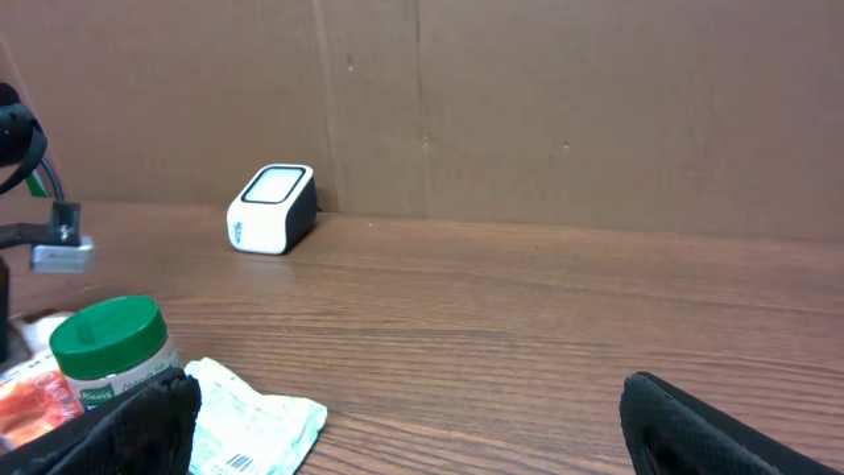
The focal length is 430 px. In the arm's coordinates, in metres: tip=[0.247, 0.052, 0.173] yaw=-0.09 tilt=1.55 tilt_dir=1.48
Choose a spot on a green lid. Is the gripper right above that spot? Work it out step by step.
Green lid: pixel (112, 335)
Going straight down, the gripper lands: below the image
Offset right in the image ≈ -0.190 m
Offset up in the image ≈ 0.131 m
Image right, in the arm's axes = (cos(yaw), sin(yaw)) = (cos(-0.09), sin(-0.09)) = (0.996, -0.090)
Image up, in the arm's axes = (-sin(yaw), cos(yaw)) = (0.090, 0.996)
Move = offset right × image right + offset up × image up = -0.190 × (0.996, -0.090) + 0.131 × (0.090, 0.996) = (-0.177, 0.148) m
New position = tip + move = (0.247, 0.052) + (-0.177, 0.148) = (0.070, 0.200) m
Length of the move = √((-0.177)² + 0.148²) = 0.231 m
Lined up (within 0.02 m)? 0.231 ≥ 0.02, so no
